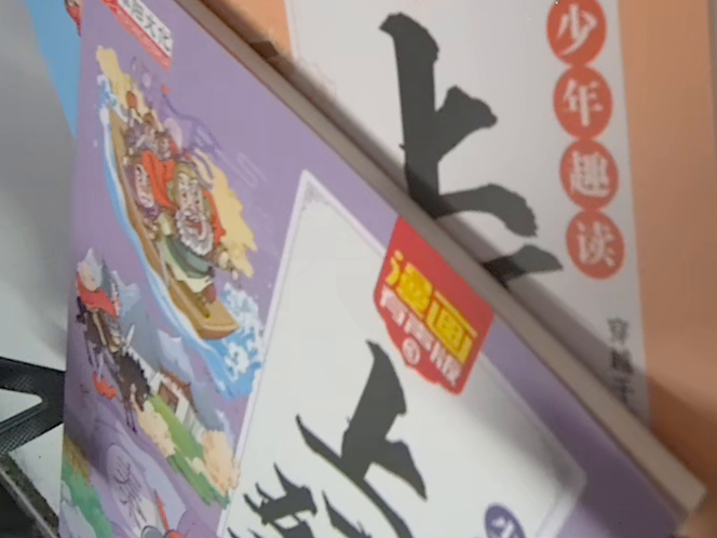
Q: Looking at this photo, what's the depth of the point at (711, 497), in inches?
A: The depth is 3.5 inches.
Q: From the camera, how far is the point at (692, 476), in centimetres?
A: About 9.1 centimetres from the camera.
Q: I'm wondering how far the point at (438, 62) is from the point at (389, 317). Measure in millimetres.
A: The distance is about 40 millimetres.
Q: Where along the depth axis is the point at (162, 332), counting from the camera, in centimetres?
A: The depth is 19.8 centimetres.
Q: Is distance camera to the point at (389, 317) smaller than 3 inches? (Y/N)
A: N.
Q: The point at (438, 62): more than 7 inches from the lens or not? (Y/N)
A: N.
